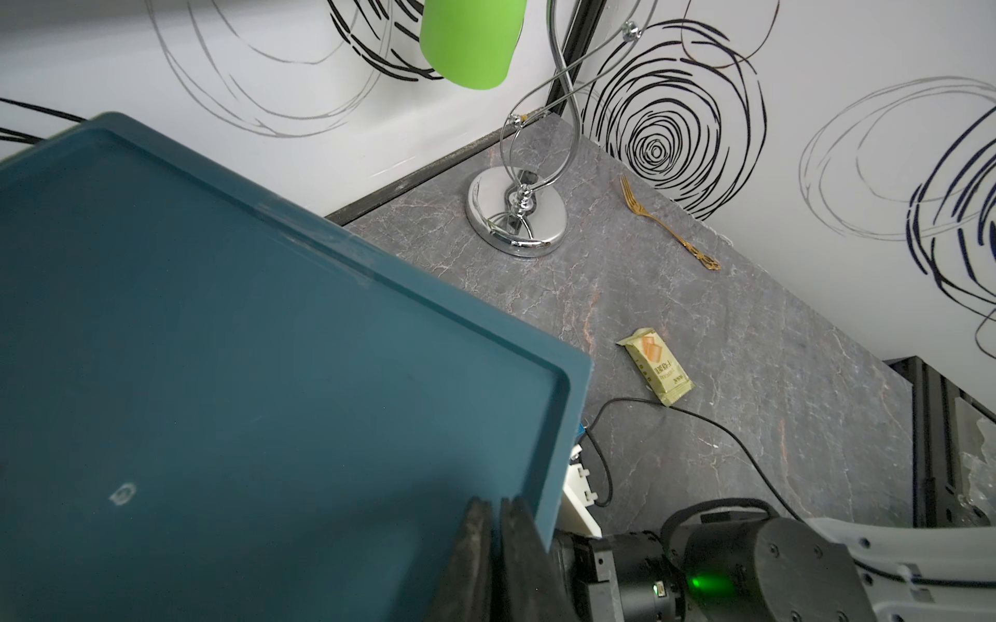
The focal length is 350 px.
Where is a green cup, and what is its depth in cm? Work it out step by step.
Position in the image: (469, 42)
Edge pixels: (419, 45), (516, 45)
Span in pixels = 516 - 419 = 97 px
Actual span ≈ 8.2 cm
Distance from the camera = focal length · actual span / span in pixels = 350 · 8.2 / 97 = 29.6 cm
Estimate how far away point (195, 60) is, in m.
0.26
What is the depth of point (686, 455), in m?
0.38
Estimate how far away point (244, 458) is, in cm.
9.7
